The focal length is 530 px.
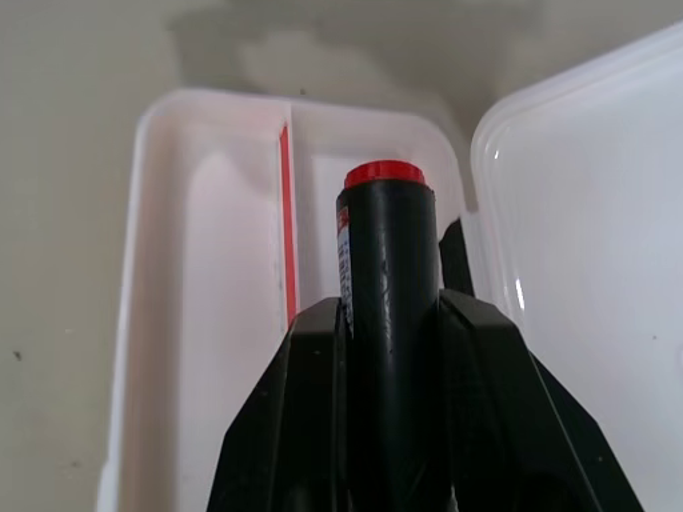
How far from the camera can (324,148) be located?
17.0 centimetres

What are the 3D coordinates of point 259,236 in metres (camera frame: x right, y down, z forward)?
(-0.025, -0.006, 0.160)

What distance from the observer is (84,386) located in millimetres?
134

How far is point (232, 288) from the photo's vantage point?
15.3 centimetres

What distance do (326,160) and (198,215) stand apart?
0.044m

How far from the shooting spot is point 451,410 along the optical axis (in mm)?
75

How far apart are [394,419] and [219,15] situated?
15.9 centimetres

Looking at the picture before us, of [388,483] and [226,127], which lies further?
[226,127]

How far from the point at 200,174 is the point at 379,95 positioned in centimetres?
7.4

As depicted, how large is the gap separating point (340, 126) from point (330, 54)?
4.0 cm

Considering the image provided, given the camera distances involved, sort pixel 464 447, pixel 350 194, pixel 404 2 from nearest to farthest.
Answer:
pixel 464 447 < pixel 350 194 < pixel 404 2

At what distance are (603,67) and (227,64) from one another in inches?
4.62

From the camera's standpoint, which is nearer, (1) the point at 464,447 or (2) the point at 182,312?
(1) the point at 464,447

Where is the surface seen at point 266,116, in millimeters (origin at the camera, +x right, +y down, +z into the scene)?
(-24, -44, 167)

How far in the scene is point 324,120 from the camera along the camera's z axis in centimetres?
16.9

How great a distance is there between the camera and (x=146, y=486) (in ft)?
0.417

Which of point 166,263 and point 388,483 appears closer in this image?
point 388,483

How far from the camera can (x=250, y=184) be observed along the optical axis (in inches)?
6.48

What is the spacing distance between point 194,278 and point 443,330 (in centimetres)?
8.9

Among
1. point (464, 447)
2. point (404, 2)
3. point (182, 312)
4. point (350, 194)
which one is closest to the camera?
point (464, 447)

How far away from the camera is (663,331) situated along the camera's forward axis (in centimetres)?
12.5

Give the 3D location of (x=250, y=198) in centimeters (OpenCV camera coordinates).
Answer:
(-2.8, -1.8, 16.3)

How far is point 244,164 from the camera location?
0.166 meters
